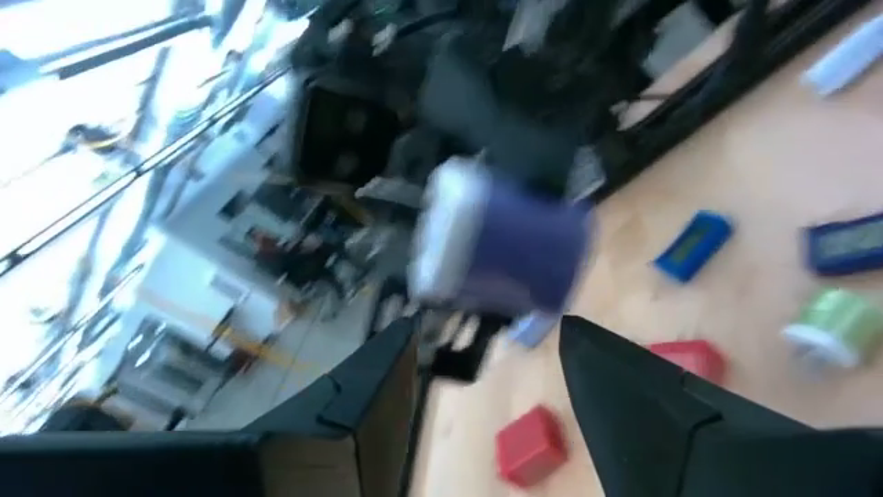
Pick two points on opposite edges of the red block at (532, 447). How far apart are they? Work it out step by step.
Actual span ≈ 6.2 cm
Edges: (498, 470), (559, 429)
Span in pixels = √((559 - 498)² + (470 - 429)²) = 73 px
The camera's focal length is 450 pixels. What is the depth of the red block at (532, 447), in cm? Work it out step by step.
Distance = focal length · actual span / span in pixels = 450 · 6.2 / 73 = 38.2 cm
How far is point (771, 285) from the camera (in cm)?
31.1
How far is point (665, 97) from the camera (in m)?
0.527
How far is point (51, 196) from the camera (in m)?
3.461
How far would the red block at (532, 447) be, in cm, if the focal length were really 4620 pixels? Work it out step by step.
Distance = focal length · actual span / span in pixels = 4620 · 6.2 / 73 = 392.4 cm
